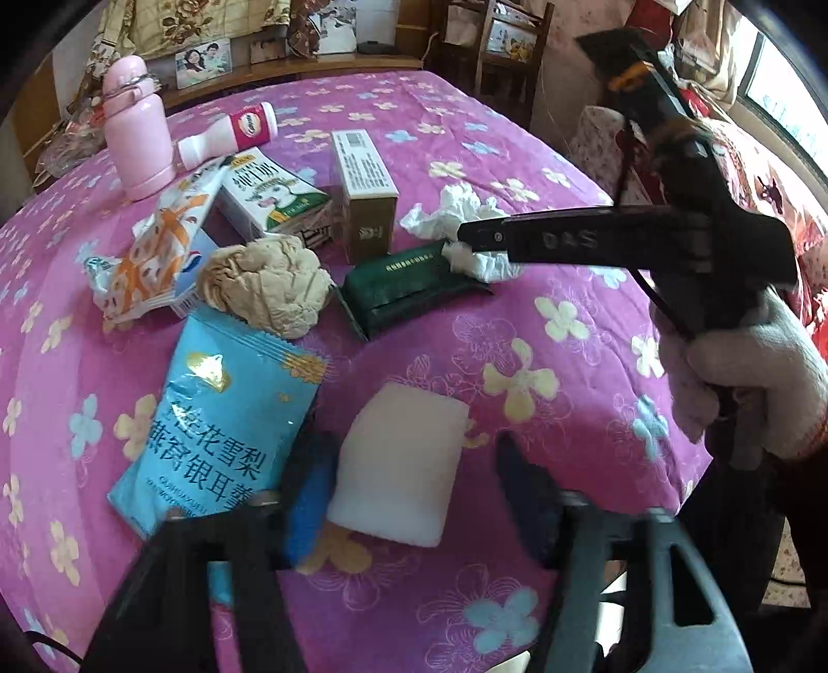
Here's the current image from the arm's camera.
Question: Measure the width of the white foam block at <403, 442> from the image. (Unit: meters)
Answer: Roughly 0.041 meters.

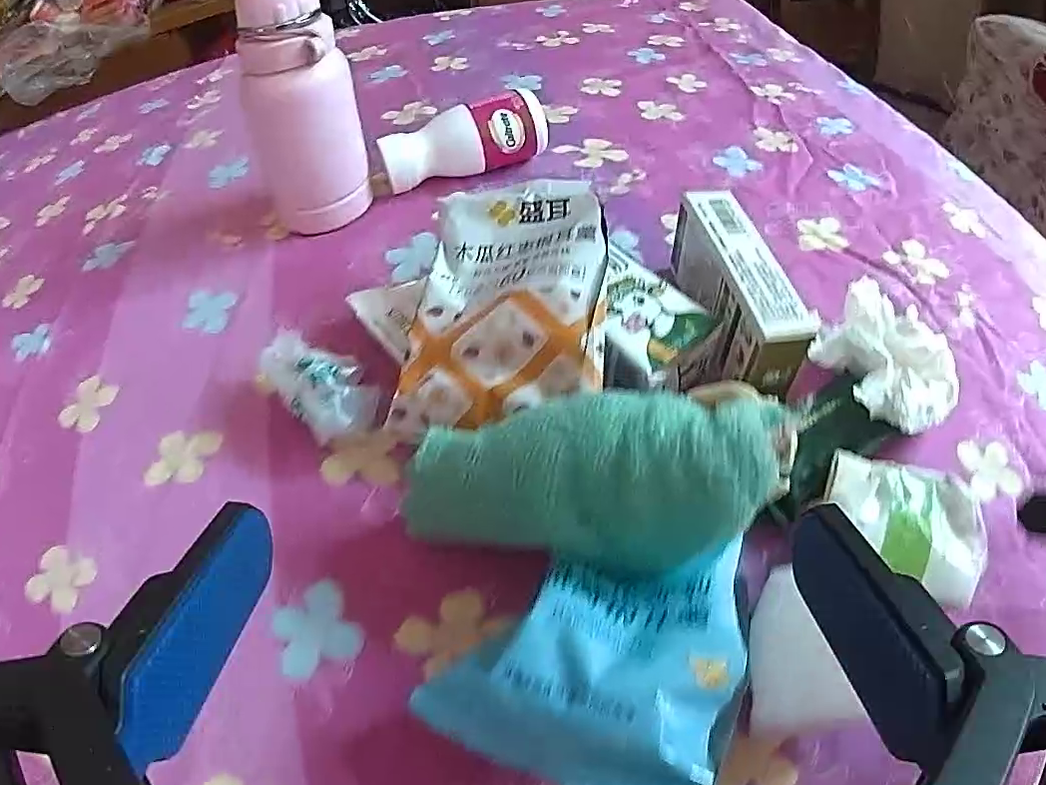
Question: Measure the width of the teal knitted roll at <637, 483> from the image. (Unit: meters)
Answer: Roughly 0.051 meters.

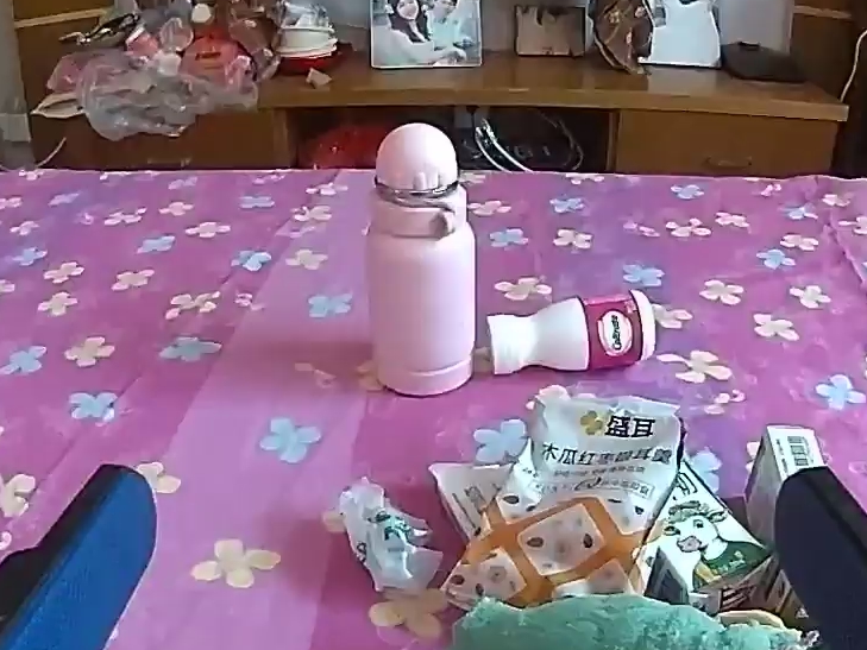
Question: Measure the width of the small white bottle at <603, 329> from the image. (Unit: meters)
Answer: Roughly 0.047 meters.

